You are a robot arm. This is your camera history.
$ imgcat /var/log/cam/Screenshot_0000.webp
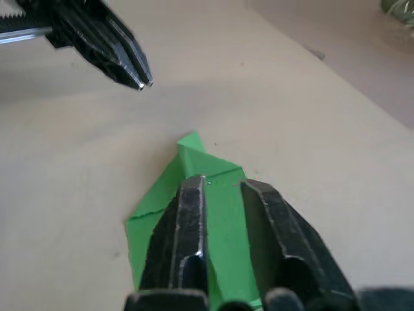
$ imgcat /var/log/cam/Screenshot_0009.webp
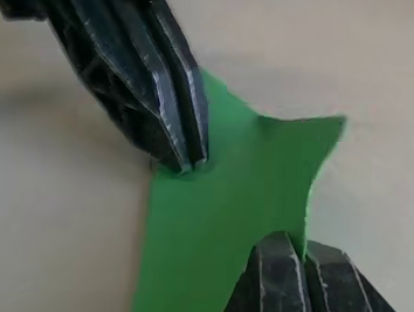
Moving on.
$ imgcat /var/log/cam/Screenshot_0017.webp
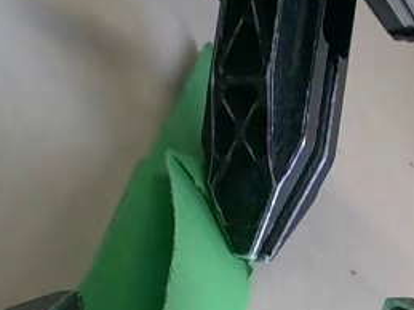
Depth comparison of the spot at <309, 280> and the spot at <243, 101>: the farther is the spot at <309, 280>.
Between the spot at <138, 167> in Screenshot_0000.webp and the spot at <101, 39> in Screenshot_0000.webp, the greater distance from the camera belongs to the spot at <138, 167> in Screenshot_0000.webp.
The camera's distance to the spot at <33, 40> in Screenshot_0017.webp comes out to 14 centimeters.
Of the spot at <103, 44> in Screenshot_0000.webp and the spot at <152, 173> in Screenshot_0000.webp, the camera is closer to the spot at <103, 44> in Screenshot_0000.webp.
